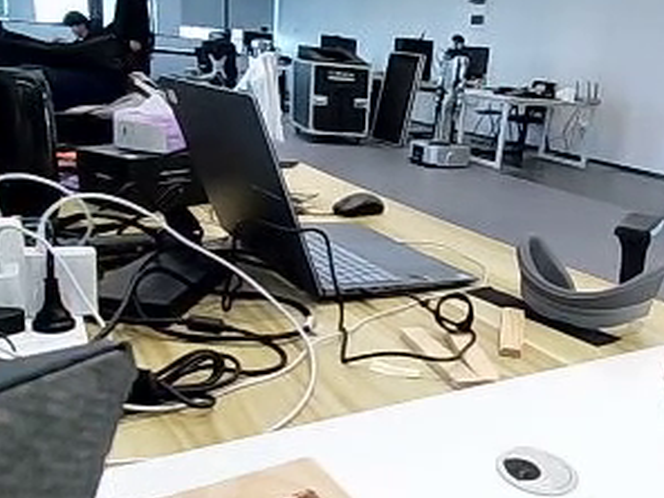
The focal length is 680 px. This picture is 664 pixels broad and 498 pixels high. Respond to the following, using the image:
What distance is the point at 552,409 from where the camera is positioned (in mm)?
582

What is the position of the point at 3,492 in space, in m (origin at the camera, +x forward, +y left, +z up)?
(0.069, 0.033, -0.025)

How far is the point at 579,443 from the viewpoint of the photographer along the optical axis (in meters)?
0.527

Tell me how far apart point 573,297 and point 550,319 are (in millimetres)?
59

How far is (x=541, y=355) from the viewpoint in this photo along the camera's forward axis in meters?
0.713

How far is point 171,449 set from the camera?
1.659 feet

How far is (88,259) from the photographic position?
2.213 feet

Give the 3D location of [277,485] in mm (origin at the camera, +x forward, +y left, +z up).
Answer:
(416, 35, -149)

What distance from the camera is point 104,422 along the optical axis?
0.295 ft

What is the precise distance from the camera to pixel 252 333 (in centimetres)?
71.8

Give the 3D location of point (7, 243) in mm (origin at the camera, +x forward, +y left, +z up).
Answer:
(650, 287, 1)

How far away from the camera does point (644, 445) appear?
52.7 centimetres

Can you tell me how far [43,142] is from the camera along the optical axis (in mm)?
1109
